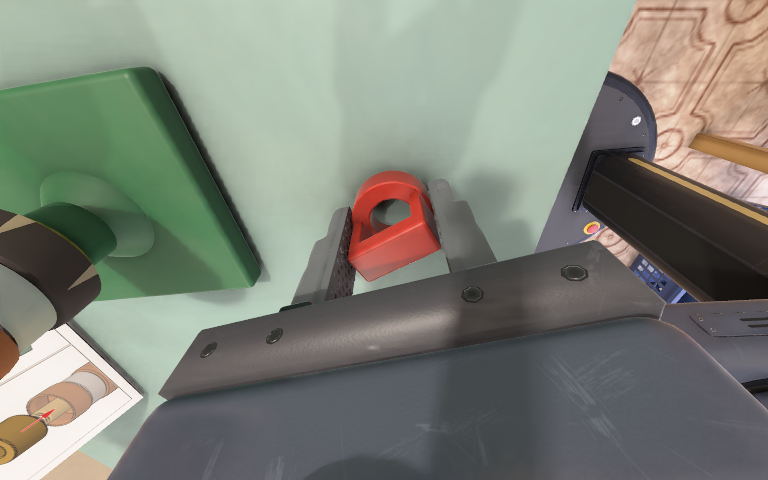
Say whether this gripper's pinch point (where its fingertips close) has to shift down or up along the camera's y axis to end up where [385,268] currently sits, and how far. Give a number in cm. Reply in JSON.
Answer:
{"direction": "down", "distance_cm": 3.1}

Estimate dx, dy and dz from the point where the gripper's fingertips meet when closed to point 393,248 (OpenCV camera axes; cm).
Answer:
(-0.1, 2.1, -3.7)

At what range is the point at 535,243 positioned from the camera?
18.1 centimetres

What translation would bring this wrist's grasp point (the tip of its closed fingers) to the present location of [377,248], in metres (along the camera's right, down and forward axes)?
(-0.008, 0.021, -0.036)

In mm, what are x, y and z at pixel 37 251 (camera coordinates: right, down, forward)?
(-137, 5, 107)

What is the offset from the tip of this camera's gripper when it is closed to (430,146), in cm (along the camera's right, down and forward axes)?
(2.0, -3.3, -0.9)

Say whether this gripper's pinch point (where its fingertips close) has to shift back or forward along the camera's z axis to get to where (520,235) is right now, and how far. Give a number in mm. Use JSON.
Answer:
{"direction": "forward", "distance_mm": 23}

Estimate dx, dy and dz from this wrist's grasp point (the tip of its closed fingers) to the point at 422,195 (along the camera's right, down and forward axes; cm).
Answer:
(1.5, -0.5, -1.8)

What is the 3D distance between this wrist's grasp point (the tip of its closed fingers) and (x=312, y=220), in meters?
0.05

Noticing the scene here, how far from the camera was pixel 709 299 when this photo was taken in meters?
0.49

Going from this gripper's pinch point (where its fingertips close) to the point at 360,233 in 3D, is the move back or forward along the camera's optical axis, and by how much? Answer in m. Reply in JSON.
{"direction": "back", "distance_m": 0.019}

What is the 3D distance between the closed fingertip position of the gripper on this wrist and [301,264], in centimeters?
8.4

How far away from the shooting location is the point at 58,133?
0.13 metres

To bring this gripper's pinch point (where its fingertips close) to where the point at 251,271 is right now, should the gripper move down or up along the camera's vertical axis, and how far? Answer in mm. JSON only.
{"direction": "down", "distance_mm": 39}

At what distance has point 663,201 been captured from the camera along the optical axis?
56.2cm

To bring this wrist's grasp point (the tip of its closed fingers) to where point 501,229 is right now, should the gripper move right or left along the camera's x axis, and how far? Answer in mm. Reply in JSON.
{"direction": "right", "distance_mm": 71}

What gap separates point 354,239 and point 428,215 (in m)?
0.04

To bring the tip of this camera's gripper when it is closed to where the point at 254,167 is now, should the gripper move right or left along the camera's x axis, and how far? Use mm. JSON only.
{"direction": "left", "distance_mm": 78}

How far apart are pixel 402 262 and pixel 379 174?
0.167ft

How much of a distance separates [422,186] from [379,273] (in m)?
0.05
